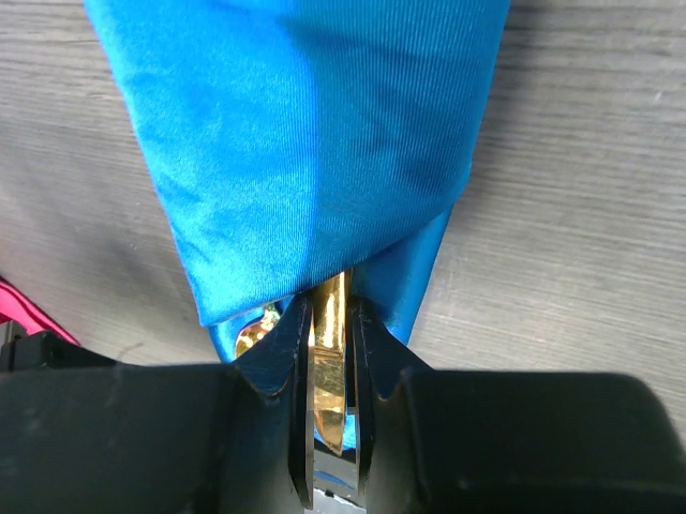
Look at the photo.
Need to know the nearer one: the spot at pixel x=234, y=323 or the spot at pixel x=344, y=267.
Answer: The spot at pixel x=344, y=267
Estimate the camera's range to the spot at pixel x=98, y=82.
Answer: Approximately 131 mm
So is the spot at pixel x=586, y=175 further from the camera than 50 mm, would you say? (yes/no)
Answer: Yes
Under 210 mm from the camera, the spot at pixel x=541, y=225? (yes/no)
Answer: Yes
What's the depth of the spot at pixel x=348, y=70 in this frame?
Answer: Approximately 89 mm
Tell me the distance between the camera and the spot at pixel x=271, y=211.
Answer: Approximately 117 mm
